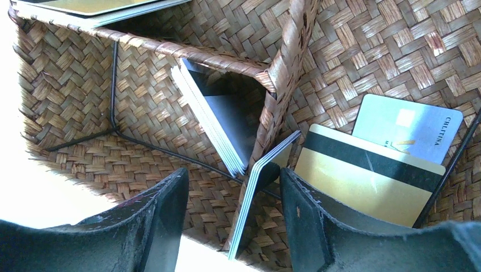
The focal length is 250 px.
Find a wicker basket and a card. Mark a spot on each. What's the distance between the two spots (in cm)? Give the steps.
Wicker basket: pixel (391, 48), depth ≈ 14.7 cm
Card: pixel (411, 127), depth ≈ 15.3 cm
Offset across the image ≈ 5.0 cm
Depth offset = 15.3 − 14.7 = 0.6 cm
Distance = √(offset across the image² + depth offset²) = √(5.0² + 0.6²) = 5.0 cm
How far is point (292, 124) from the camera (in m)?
0.177
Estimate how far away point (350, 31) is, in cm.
15.1
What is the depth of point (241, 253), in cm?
13.6
